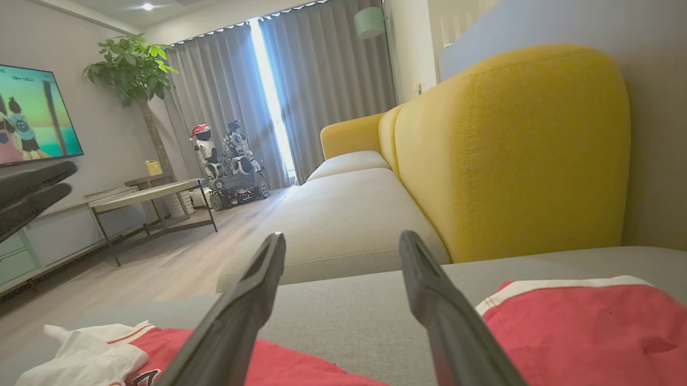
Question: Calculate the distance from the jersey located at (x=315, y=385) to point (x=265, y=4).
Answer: 13.5 feet.

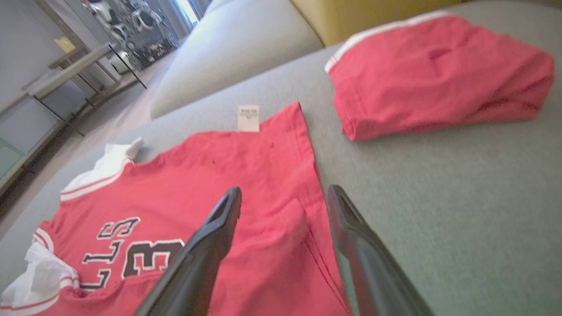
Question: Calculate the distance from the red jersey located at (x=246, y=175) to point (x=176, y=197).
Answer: 0.3 feet.

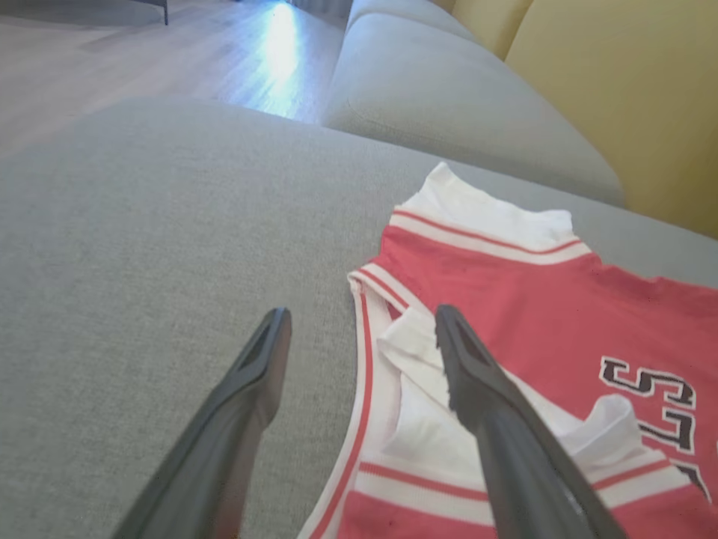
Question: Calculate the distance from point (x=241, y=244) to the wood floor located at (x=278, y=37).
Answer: 7.8 feet.

